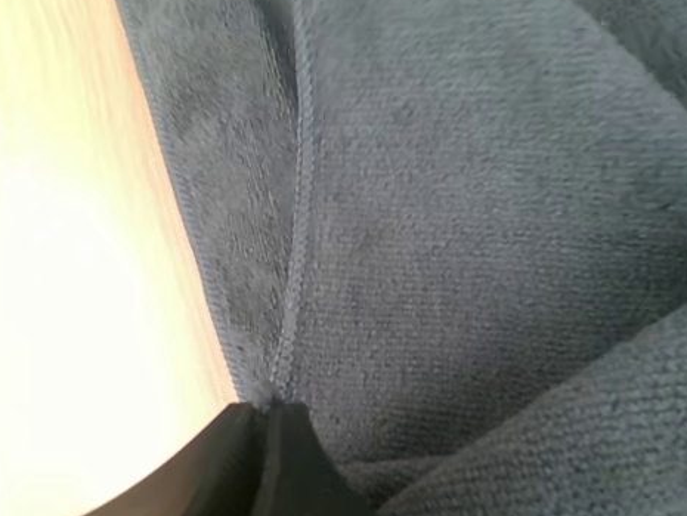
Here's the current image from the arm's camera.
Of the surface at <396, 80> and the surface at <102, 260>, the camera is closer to the surface at <396, 80>.
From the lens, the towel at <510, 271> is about 17.2 centimetres away.
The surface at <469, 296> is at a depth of 17.4 centimetres.
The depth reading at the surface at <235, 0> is 18.9 centimetres.
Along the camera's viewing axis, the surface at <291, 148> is 18.7 centimetres out.
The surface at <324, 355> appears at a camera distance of 17.8 centimetres.
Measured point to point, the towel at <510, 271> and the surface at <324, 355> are 6.2 centimetres apart.
